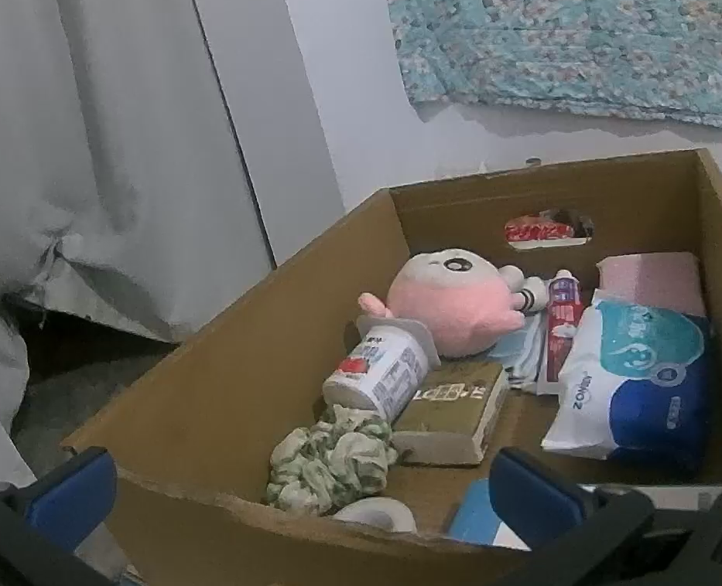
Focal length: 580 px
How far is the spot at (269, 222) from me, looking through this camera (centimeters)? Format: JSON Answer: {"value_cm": 156.2}
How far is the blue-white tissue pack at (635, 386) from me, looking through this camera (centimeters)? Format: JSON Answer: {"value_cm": 27.0}
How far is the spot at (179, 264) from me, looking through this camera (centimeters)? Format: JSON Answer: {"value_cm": 146.9}
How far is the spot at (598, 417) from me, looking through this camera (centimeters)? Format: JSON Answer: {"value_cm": 26.2}
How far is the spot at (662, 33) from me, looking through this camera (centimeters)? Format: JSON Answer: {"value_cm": 130.4}
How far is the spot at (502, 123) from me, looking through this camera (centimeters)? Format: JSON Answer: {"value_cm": 166.1}
